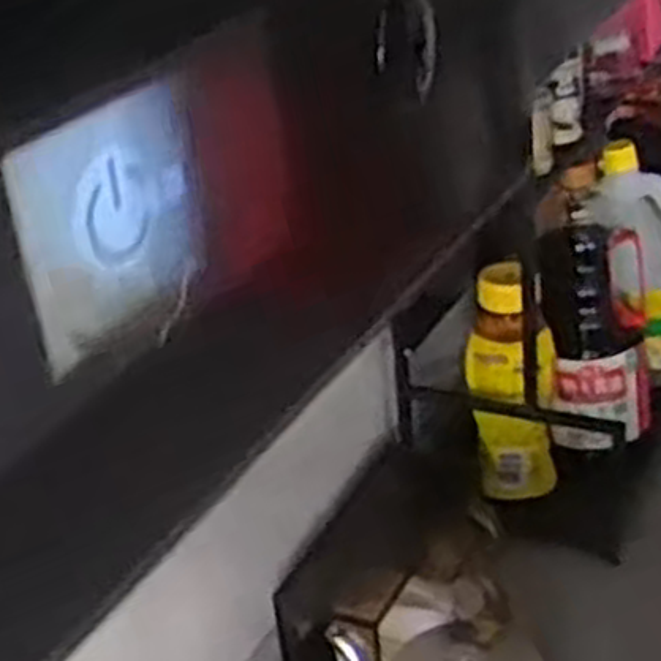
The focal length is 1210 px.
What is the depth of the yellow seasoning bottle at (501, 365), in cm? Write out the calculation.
Edges: (510, 259), (513, 500)
Physical size ≈ 21.4 cm
Size in the image = sqrt((513 - 510)^2 + (500 - 259)^2) = 241 px
Depth = focal length * physical size / size in the image = 1210 * 21.4 / 241 = 107.4 cm
